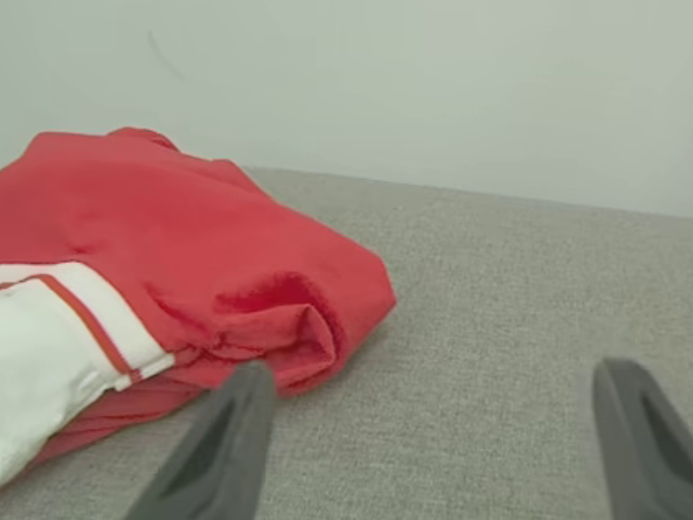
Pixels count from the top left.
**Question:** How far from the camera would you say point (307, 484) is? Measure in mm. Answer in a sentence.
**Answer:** It's roughly 238 millimetres from the lens.

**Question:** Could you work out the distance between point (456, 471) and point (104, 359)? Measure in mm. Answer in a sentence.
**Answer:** I'd say 111 millimetres.

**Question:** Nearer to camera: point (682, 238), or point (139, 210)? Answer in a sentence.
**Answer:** Point (139, 210) is nearer.

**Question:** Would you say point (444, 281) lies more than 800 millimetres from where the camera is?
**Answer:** No

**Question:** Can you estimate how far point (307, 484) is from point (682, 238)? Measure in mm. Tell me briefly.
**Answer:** ~253 millimetres

